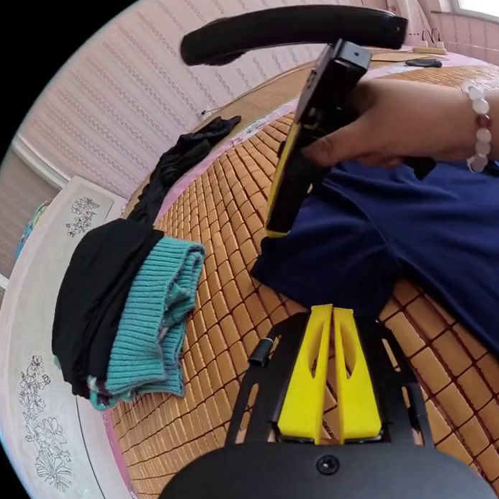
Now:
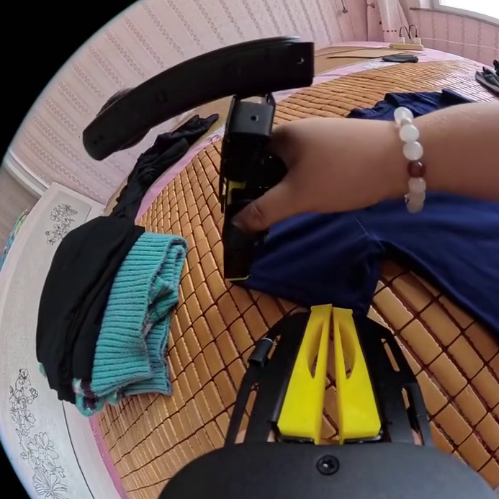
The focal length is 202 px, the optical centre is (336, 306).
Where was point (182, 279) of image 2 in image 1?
[199, 285]
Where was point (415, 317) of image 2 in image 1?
[426, 345]
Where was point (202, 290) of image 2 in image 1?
[218, 298]
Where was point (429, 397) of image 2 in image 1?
[433, 426]
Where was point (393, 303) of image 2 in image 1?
[406, 329]
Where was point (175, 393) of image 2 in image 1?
[187, 395]
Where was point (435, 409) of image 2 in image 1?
[438, 436]
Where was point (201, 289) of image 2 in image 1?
[217, 298]
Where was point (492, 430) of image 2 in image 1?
[493, 462]
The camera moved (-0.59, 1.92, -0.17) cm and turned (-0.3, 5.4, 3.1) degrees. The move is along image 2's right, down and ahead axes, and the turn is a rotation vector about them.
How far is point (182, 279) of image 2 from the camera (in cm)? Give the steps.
Same point in image 1: (199, 285)
Lens distortion: too large to triangulate
Estimated depth ≈ 25.9 cm
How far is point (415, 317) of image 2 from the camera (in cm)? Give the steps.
Same point in image 1: (426, 345)
Lens distortion: too large to triangulate
Estimated depth ≈ 17.9 cm
